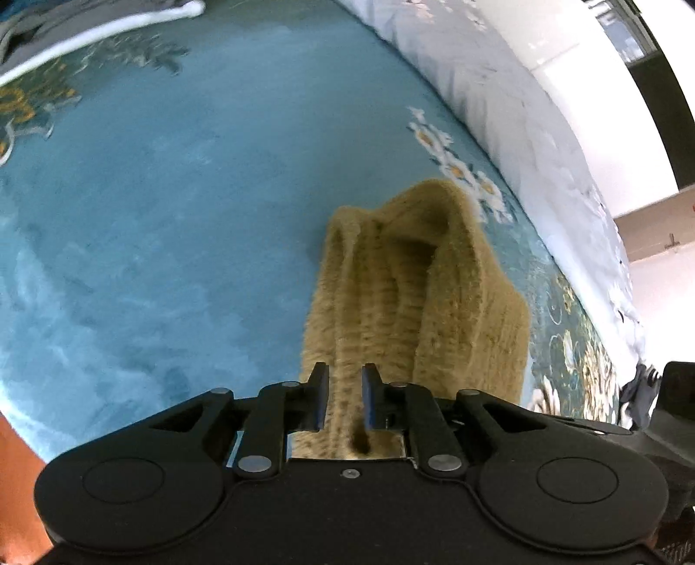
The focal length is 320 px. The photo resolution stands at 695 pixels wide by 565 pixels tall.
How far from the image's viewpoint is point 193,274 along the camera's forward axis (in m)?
0.18

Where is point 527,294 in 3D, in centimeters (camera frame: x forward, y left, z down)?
(43.7, -26.1, 0.5)

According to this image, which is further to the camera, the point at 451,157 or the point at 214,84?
the point at 451,157

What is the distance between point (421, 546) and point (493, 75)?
0.86 meters

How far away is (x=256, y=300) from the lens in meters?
0.20

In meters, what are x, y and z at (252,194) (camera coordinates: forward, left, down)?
(0.221, 0.074, -0.070)

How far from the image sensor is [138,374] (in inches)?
5.83

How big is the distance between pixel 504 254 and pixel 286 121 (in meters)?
0.34

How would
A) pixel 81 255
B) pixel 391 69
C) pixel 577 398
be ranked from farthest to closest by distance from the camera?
pixel 577 398, pixel 391 69, pixel 81 255

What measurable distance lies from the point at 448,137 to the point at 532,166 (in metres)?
0.22

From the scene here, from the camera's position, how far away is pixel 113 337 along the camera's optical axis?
144 mm

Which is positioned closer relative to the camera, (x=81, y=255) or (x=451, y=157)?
(x=81, y=255)

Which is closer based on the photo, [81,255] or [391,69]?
[81,255]

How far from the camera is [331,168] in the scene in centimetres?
27.6

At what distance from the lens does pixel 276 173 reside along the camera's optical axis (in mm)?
239

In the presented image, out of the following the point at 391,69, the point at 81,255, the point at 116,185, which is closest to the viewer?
the point at 81,255

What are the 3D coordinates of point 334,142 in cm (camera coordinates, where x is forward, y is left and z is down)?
(28.7, 1.9, -14.2)

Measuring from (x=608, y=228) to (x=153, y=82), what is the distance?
1.68 m

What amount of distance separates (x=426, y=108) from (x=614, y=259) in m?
0.87

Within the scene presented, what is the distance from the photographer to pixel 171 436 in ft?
0.20

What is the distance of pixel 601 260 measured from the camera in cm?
68.7

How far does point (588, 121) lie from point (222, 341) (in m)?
2.01

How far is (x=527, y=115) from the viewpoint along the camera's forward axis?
676mm
